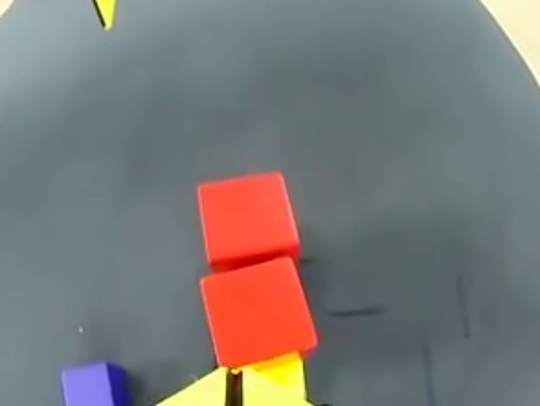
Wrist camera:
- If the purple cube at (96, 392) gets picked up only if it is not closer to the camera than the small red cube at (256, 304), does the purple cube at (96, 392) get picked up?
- yes
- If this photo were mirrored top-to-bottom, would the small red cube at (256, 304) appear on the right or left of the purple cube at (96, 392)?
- right
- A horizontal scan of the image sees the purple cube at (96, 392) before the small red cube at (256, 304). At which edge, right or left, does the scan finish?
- right
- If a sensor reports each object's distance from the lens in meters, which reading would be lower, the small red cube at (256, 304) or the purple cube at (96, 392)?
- the small red cube
